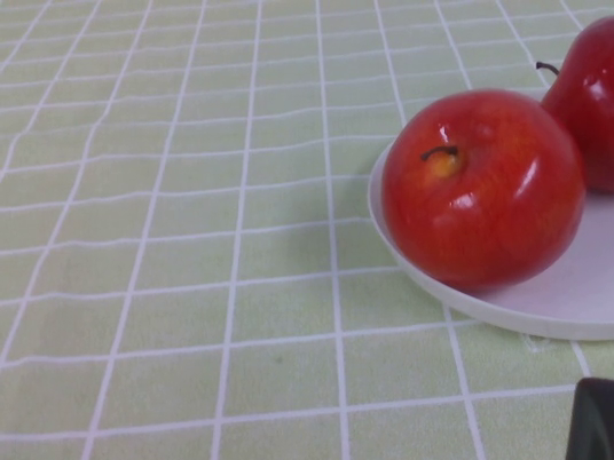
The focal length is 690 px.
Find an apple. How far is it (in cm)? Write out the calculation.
Location: (485, 185)
Edge pixels: (383, 204), (584, 173)
Apparent size = sqrt((584 - 383)^2 + (204 - 173)^2) = 203 px
True size ≈ 8.1 cm
Depth = focal length * true size / apparent size = 690 * 8.1 / 203 = 27.5 cm
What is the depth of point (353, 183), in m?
0.386
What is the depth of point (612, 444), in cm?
8.8
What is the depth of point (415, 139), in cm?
28.0
